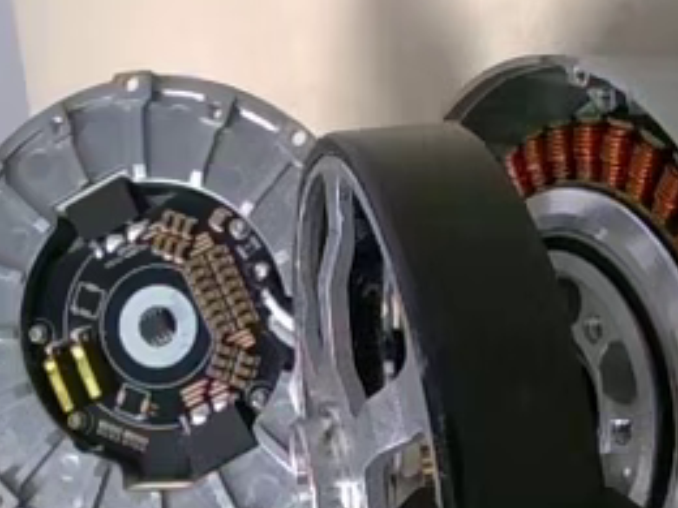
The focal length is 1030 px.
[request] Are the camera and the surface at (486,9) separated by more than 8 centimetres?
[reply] yes
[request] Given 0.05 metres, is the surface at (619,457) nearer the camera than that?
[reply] no
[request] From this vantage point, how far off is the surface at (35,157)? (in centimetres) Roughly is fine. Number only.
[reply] 18
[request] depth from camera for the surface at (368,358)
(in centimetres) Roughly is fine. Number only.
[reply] 13
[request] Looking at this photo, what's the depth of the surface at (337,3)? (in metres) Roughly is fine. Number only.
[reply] 0.26
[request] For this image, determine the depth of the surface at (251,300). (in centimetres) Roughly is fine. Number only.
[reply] 19
